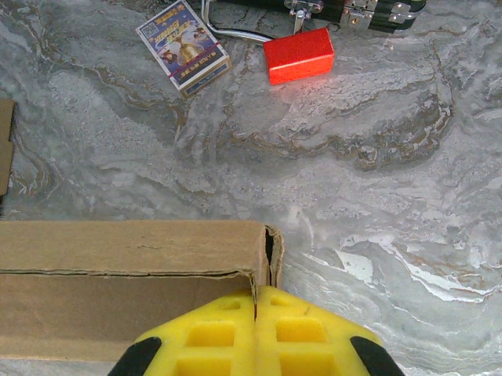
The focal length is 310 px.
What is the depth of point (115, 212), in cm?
29.8
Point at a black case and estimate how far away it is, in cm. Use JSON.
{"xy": [332, 12], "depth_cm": 28.6}
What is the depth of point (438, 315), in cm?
25.1
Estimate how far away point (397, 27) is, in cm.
28.1
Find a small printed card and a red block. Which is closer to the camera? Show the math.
Small printed card: pixel (176, 37), depth ≈ 30.5 cm
Red block: pixel (302, 55), depth ≈ 27.5 cm
Comparison: 27.5 < 30.5
Closer: red block
